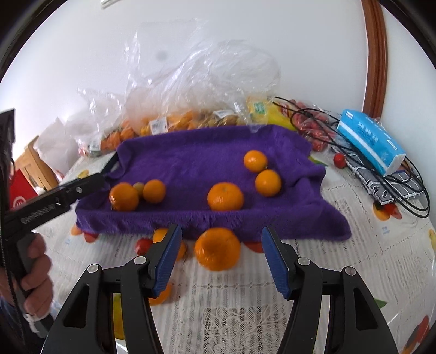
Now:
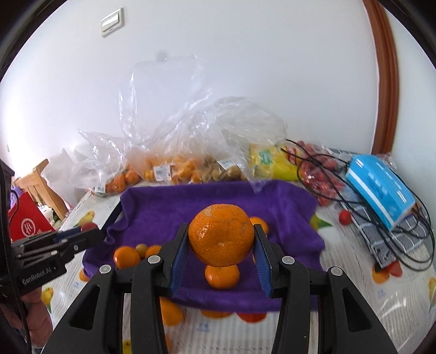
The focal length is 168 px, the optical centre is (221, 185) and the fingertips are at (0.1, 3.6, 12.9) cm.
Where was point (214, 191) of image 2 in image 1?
[212, 135]
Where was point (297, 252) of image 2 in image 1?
[299, 177]
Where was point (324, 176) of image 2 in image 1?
[317, 125]
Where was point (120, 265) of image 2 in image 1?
[117, 202]
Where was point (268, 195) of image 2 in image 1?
[264, 138]
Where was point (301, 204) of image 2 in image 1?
[297, 144]
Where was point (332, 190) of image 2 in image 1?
[325, 136]
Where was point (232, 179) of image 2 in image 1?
[228, 125]
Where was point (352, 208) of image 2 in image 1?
[345, 153]
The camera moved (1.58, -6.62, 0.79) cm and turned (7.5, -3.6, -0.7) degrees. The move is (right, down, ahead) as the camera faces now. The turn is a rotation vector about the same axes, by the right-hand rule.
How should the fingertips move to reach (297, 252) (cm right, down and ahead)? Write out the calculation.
In image 1: (299, 177)
Lens distortion: too large to triangulate
Estimated depth ≈ 17.8 cm
Right of the camera ≈ 9.3 cm
Down from the camera ≈ 8.2 cm
Offset = (right, down, depth) − fingertips = (9.3, 8.2, 17.8) − (0.1, 3.6, 12.9) = (9.2, 4.6, 4.9) cm
Between the fingers? no
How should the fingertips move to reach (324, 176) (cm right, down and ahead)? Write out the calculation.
In image 1: (317, 125)
Lens distortion: too large to triangulate
Estimated depth ≈ 28.6 cm
Right of the camera ≈ 20.4 cm
Down from the camera ≈ -1.7 cm
Offset = (right, down, depth) − fingertips = (20.4, -1.7, 28.6) − (0.1, 3.6, 12.9) = (20.3, -5.3, 15.7) cm
Between the fingers? no
